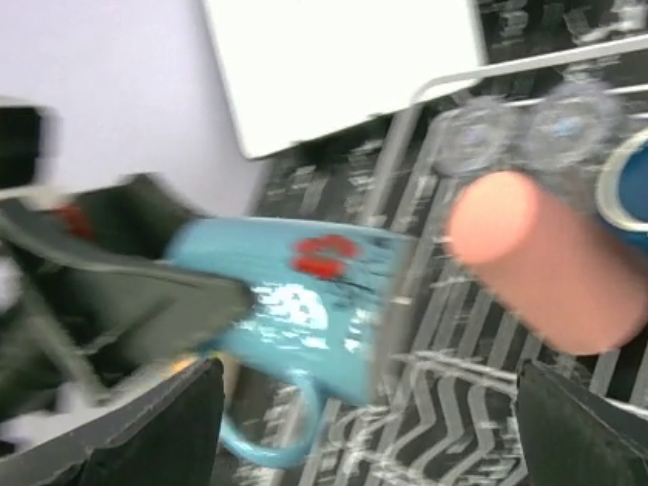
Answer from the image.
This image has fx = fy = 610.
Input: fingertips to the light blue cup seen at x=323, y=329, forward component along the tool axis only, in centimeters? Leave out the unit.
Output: 6.5
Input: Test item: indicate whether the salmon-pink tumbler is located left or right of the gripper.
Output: right
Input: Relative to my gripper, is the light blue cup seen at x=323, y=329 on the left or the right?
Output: left
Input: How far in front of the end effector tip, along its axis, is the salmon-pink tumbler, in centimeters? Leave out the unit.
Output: 15.2
